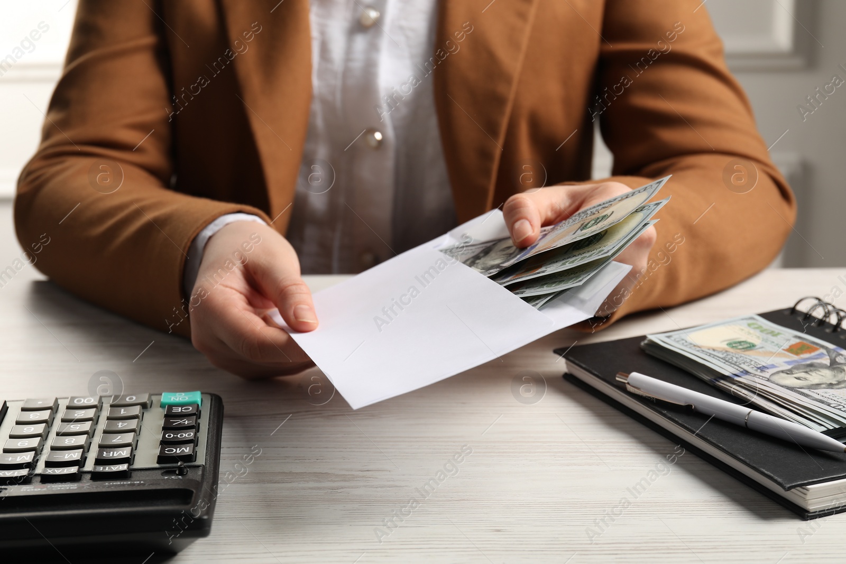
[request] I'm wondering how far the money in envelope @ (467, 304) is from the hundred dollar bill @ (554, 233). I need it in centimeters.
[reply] roughly 8.7 centimetres
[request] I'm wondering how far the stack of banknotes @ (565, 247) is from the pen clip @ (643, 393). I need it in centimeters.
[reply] roughly 9.4 centimetres
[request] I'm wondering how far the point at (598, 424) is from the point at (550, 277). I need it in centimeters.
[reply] roughly 8.6 centimetres
